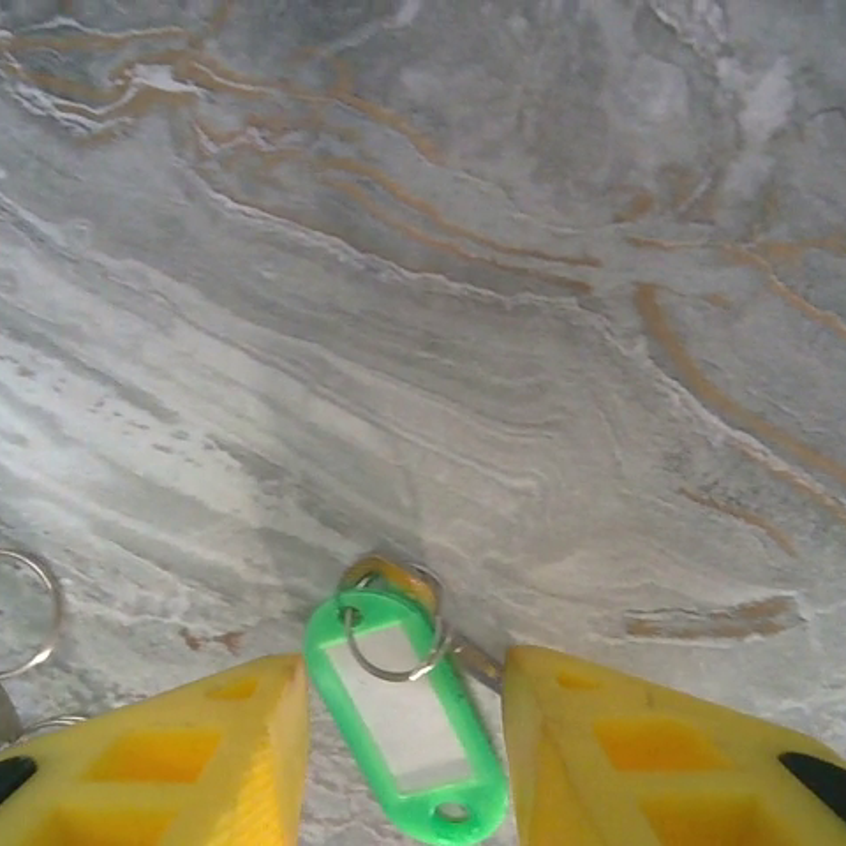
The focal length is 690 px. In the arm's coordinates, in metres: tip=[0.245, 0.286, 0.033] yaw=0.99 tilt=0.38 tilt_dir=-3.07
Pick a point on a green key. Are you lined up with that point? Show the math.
Green key: pixel (406, 714)
Going straight down, the gripper lands at: (426, 639)
Gap right in the picture ≈ -0.004 m
Gap up in the picture ≈ -0.014 m
Picture right, in the arm's axes = (cos(yaw), sin(yaw)) = (cos(0.99), sin(0.99)) = (0.549, 0.836)
Picture up, in the arm's axes = (-sin(yaw), cos(yaw)) = (-0.836, 0.549)
Move = gap right × picture right + gap up × picture up = -0.004 × (0.549, 0.836) + (-0.014) × (-0.836, 0.549) = (0.010, -0.011) m
Goal = tip + move = (0.245, 0.286) + (0.010, -0.011) = (0.255, 0.275) m
Distance to move = √(0.010² + (-0.011)²) = 0.015 m
Lined up (within 0.02 m)? 0.015 < 0.02, so yes
